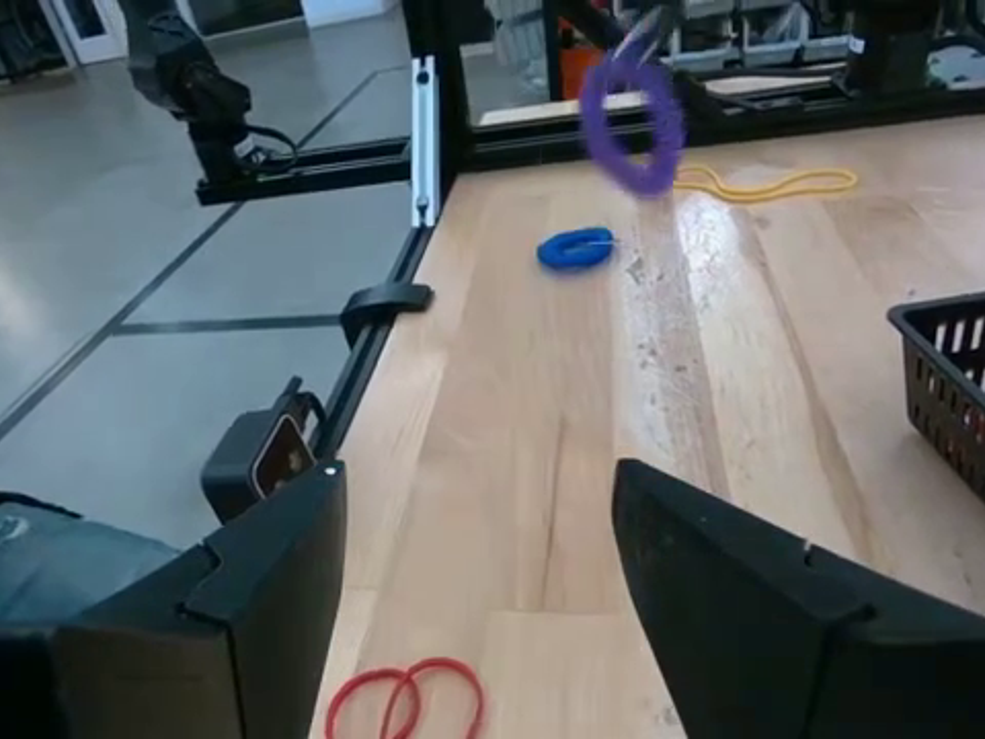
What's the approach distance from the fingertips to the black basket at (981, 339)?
6.1 in along the approach axis.

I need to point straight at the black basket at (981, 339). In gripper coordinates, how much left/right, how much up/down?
Go 8.5 in right and 1.0 in down.

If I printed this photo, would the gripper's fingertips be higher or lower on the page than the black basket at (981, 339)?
In the photo, the gripper's fingertips appear lower than the black basket at (981, 339).

